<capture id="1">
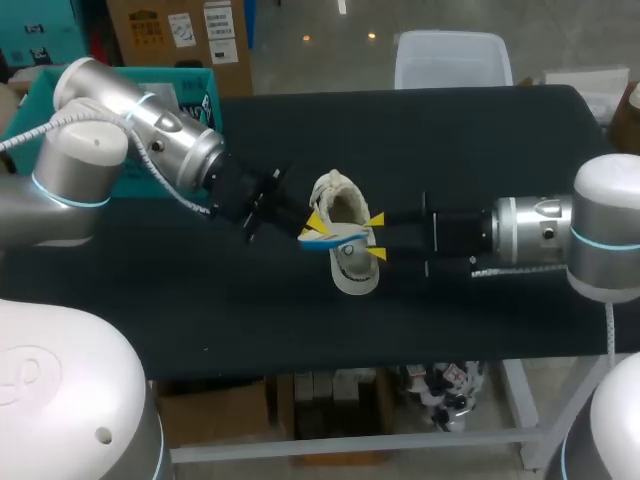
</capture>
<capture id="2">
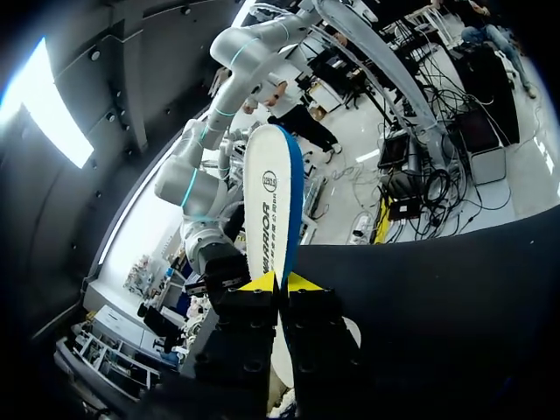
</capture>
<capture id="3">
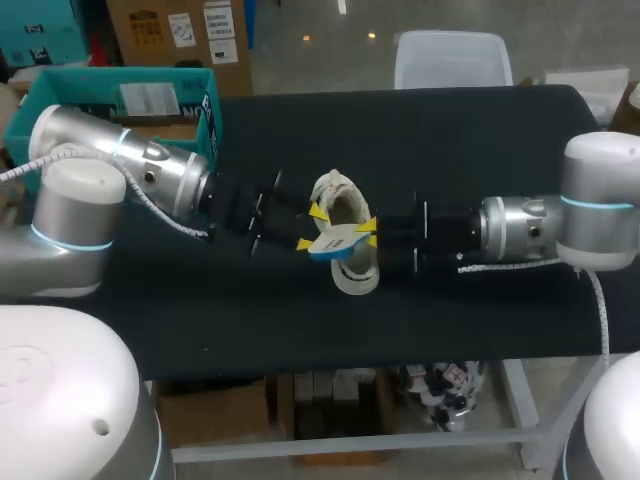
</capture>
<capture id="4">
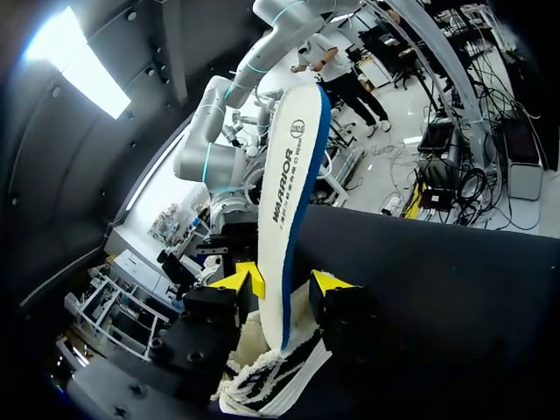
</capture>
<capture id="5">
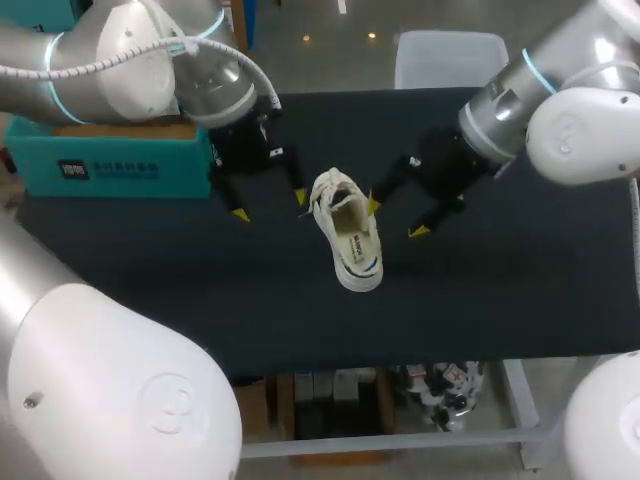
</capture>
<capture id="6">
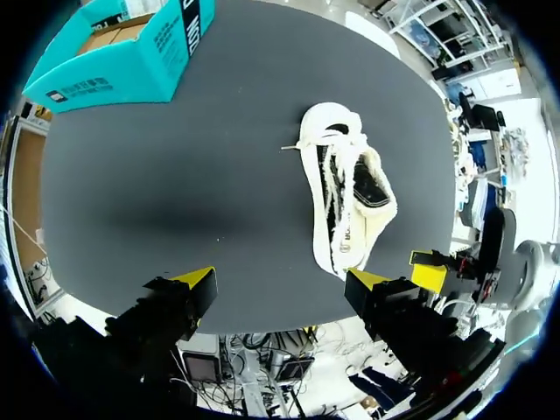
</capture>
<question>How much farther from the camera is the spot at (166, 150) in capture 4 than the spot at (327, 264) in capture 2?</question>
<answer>3.48 m</answer>
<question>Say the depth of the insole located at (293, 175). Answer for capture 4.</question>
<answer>0.09 m</answer>
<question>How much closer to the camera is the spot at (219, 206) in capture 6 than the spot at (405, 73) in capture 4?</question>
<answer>1.81 m</answer>
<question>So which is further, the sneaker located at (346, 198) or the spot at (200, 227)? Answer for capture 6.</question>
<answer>the spot at (200, 227)</answer>
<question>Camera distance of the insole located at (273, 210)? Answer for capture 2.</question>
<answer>0.11 m</answer>
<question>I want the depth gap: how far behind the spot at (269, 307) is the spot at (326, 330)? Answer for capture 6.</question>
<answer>0.99 m</answer>
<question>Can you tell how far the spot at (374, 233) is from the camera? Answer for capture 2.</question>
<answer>1.13 m</answer>
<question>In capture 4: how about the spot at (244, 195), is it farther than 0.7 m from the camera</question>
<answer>no</answer>
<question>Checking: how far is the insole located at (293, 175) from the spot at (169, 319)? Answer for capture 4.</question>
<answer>3.86 m</answer>
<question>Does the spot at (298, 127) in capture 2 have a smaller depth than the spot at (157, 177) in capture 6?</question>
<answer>no</answer>
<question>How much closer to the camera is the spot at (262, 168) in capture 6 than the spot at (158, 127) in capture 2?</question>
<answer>3.51 m</answer>
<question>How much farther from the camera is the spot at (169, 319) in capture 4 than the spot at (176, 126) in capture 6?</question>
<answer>2.29 m</answer>
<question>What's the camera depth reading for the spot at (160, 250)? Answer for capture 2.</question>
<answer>3.63 m</answer>
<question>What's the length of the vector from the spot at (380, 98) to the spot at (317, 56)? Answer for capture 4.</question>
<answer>1.99 m</answer>
